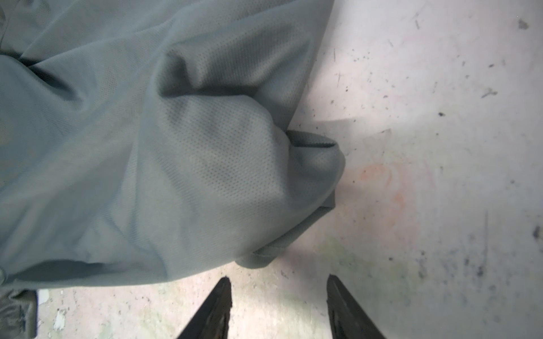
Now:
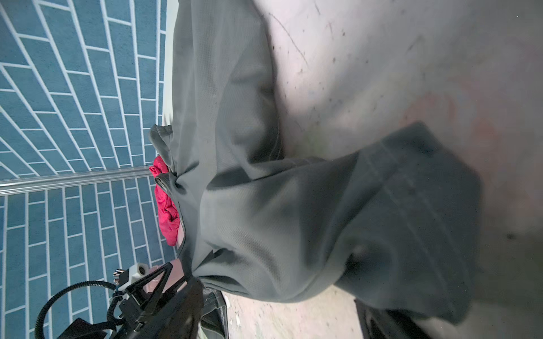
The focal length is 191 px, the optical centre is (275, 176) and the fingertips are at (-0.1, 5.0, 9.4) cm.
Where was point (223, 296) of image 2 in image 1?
[37, 290]
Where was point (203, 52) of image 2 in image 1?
out of view
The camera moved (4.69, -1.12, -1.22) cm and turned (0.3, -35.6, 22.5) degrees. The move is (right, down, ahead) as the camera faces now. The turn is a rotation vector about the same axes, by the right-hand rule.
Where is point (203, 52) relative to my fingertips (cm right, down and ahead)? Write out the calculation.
In image 1: out of view, so can't triangulate
Depth ≈ 15.3 cm
Right of the camera ≈ -5.8 cm
Down from the camera ≈ -9.3 cm
From the fingertips = (right, down, depth) - fingertips = (-5.8, -9.3, 15.3) - (-0.1, 5.0, 9.4) = (-5.7, -14.3, 5.9) cm
Between the fingers? no
